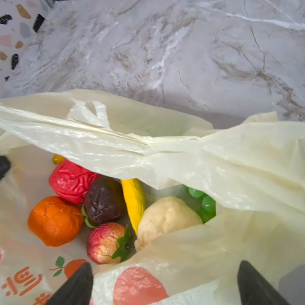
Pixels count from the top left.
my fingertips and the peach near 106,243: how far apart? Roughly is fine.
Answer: The peach near 106,243 lies roughly 15 centimetres from the fingertips.
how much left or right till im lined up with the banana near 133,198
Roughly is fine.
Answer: I need to move sideways to line up with the banana near 133,198, and the move is 4 centimetres to the left.
